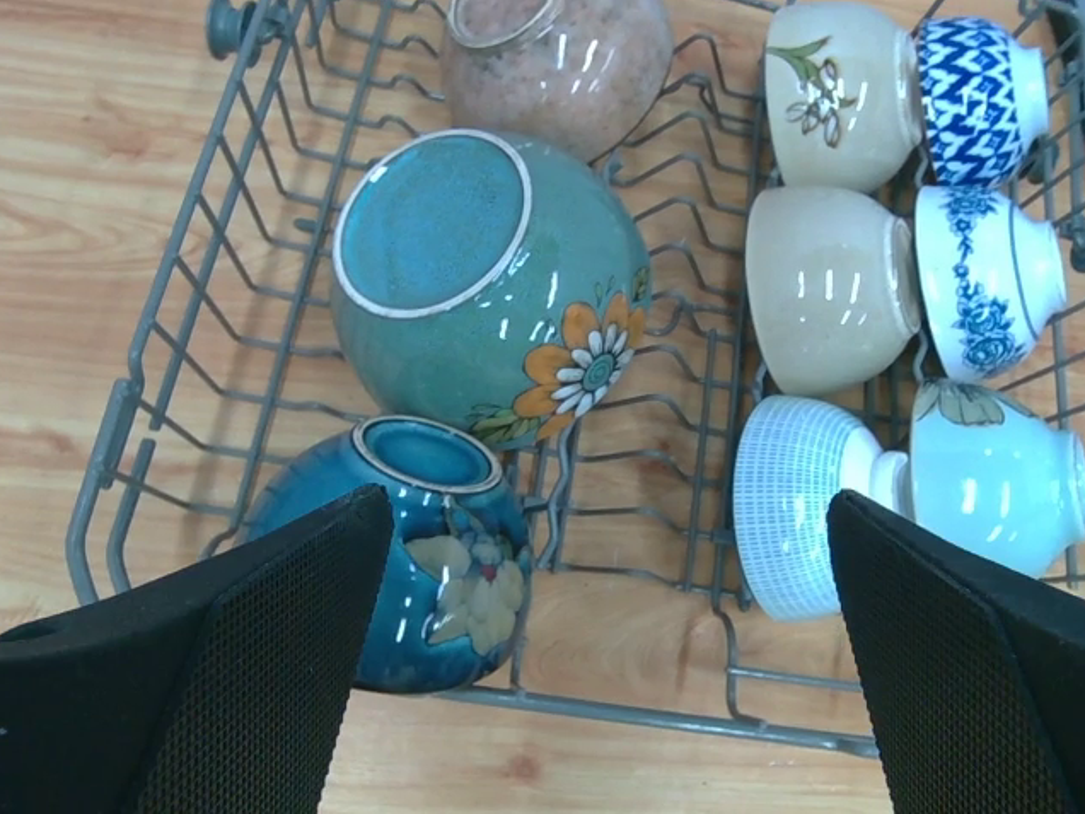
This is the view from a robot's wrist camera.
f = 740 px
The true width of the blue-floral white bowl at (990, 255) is 7.7 cm.
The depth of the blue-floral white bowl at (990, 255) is 36.4 cm.
